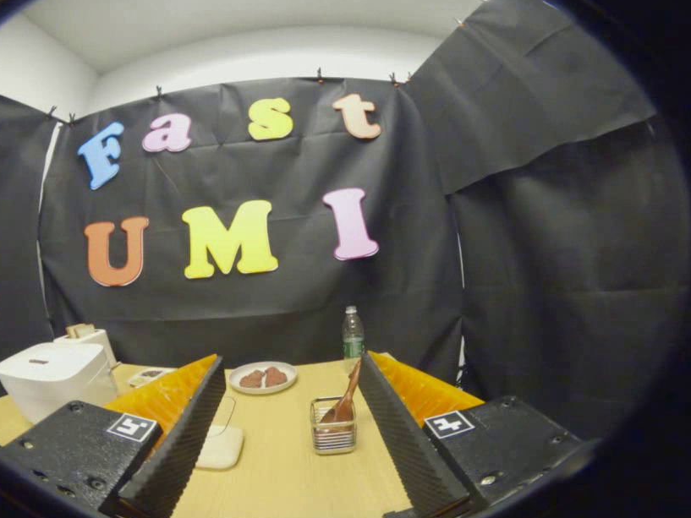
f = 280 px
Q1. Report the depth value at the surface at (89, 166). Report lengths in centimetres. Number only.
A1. 72.5

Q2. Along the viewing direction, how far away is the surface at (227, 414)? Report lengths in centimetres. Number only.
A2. 49.6

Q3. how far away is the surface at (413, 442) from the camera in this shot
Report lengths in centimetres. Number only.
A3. 7.0

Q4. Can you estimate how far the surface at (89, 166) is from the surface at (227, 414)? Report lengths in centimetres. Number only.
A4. 125.5

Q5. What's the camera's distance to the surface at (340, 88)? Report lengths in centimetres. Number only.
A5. 116.5

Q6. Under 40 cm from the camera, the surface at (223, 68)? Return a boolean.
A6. False

